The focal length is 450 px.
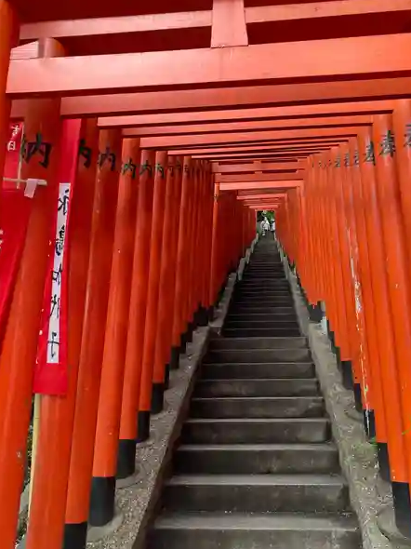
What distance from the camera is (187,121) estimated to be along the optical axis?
3.22m

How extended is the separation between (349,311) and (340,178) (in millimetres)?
1400

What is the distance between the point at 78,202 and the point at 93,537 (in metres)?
2.39

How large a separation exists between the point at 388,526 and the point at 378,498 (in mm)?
297

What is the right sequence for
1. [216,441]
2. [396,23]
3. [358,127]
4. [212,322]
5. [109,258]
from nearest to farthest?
1. [396,23]
2. [109,258]
3. [358,127]
4. [216,441]
5. [212,322]

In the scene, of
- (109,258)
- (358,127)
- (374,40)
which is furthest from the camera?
(358,127)

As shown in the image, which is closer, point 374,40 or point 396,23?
point 374,40

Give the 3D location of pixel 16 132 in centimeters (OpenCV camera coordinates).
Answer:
(-102, -76, 251)

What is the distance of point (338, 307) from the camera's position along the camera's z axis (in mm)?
5335

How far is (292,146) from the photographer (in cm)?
489

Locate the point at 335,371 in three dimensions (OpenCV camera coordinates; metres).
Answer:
(1.55, 1.16, 5.34)

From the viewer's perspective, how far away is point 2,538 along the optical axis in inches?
84.2

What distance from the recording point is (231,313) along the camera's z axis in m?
9.02

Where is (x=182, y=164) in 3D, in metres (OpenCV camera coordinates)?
(-0.29, -1.42, 5.91)

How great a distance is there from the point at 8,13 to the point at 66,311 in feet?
4.84

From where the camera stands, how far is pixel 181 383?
17.4ft

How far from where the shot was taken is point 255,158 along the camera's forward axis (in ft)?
20.0

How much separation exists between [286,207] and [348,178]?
8033 mm

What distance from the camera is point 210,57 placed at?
192 centimetres

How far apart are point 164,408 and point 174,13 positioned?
12.3 ft

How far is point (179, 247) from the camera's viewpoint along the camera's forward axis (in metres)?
5.85

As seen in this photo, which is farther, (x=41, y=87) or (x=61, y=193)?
(x=61, y=193)
